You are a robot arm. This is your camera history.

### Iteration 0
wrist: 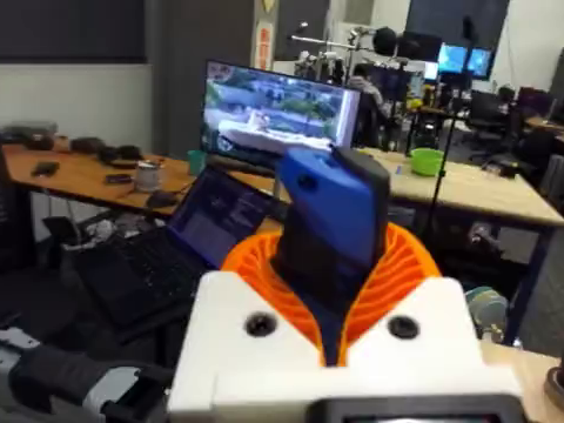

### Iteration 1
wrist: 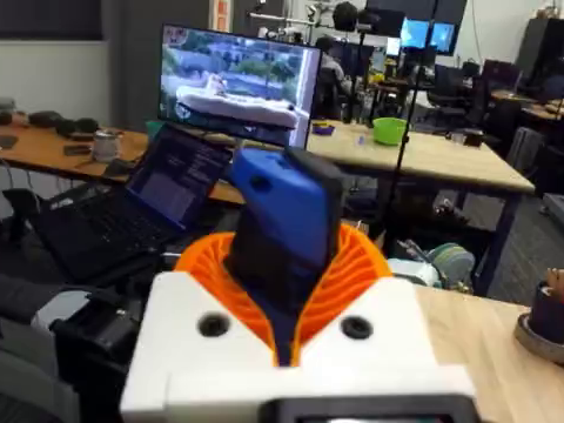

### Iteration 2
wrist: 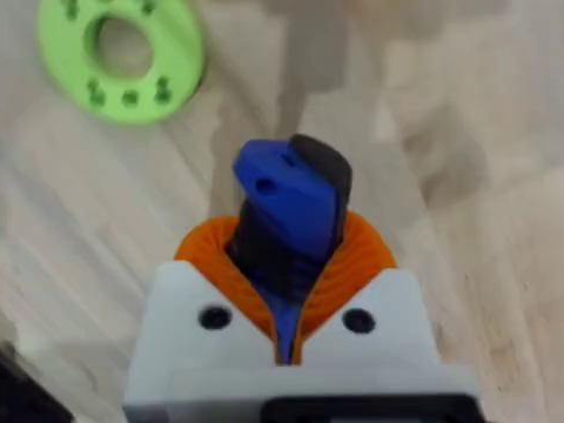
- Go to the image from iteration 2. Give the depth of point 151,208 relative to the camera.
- 0.32 m.
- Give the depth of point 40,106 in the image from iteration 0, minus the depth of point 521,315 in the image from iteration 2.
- 2.24 m.
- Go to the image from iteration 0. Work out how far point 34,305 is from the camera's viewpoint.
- 1.62 m.
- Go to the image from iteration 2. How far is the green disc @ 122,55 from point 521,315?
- 0.41 m.
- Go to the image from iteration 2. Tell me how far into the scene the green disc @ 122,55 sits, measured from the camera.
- 0.25 m.
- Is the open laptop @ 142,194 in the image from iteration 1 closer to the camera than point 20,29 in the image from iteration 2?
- No.
